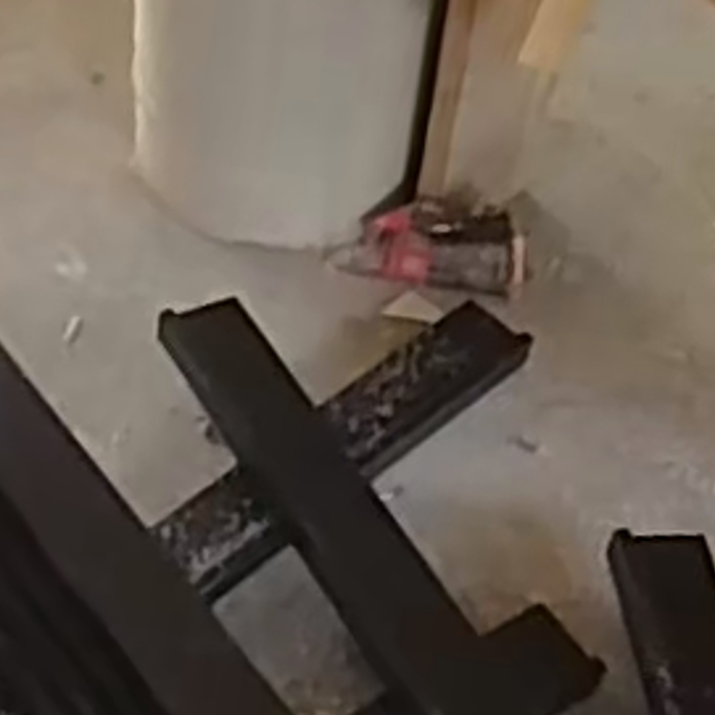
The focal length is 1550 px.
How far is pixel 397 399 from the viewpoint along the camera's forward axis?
79.2 centimetres

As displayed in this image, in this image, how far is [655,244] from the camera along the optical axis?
35.71 inches

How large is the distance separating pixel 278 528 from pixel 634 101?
0.418 m

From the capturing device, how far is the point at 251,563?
0.718 meters

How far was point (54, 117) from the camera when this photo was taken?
92.6 centimetres

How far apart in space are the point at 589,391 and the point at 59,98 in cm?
36.8

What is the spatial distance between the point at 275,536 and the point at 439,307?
0.188 meters

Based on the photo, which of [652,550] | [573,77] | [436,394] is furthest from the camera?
[573,77]

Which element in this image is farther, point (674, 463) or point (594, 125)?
point (594, 125)

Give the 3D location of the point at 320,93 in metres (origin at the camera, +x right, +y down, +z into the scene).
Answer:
(-0.019, -0.136, 0.793)

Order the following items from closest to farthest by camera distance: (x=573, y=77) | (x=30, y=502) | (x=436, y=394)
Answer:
1. (x=30, y=502)
2. (x=436, y=394)
3. (x=573, y=77)

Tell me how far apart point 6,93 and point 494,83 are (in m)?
0.302

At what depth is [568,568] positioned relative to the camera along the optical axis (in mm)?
748

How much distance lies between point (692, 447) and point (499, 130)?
205 mm

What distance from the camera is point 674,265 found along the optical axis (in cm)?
89.6

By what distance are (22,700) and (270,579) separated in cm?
13.2

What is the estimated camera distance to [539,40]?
0.699 meters

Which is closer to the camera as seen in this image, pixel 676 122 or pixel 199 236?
pixel 199 236

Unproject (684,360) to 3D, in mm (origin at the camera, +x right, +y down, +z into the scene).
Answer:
(176, 1, 849)

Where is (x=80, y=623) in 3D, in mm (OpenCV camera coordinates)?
(-110, 106, 614)

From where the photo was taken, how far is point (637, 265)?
892mm

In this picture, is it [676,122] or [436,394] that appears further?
[676,122]

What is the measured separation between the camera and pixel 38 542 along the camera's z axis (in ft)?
2.056
